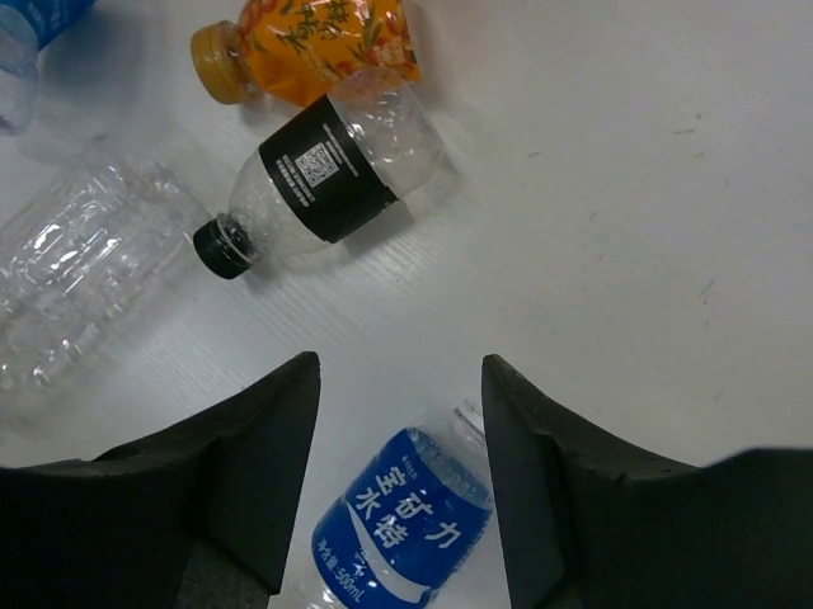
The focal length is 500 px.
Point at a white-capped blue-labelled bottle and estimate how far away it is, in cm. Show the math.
Pixel: (408, 523)
Edge pixels: (355, 480), (459, 567)
Apparent size = sqrt((459 - 355)^2 + (567 - 480)^2) = 136 px
True size ≈ 5.8 cm
Distance from the camera = focal length * true size / apparent size = 500 * 5.8 / 136 = 21.3 cm
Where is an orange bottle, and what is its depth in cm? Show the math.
Pixel: (292, 50)
Edge pixels: (192, 52), (414, 52)
Apparent size = 414 - 192 = 222 px
True size ≈ 11.7 cm
Distance from the camera = focal length * true size / apparent size = 500 * 11.7 / 222 = 26.4 cm
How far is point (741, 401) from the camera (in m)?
0.26
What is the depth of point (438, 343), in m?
0.28
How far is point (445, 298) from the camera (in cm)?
27.6
